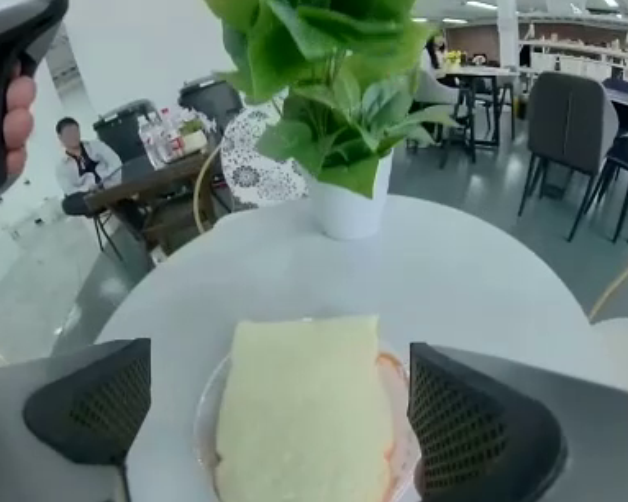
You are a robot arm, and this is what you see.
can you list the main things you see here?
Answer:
bread on a plate, potted plant, tables, chairs, bottles, people, gripper jaws
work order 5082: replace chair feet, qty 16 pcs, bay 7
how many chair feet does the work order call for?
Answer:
16 pcs
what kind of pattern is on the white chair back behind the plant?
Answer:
black lacy floral pattern
Looking at this photo, would you say the point at (471, 181) is nearer to the camera than the round white table at (455, 281)? Answer yes or no.
Answer:
no
Report the depth value at the point at (212, 100). I need it in m.
Answer:
1.81
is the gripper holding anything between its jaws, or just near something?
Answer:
nothing clearly gripped, the jaws are open around the bread and plate
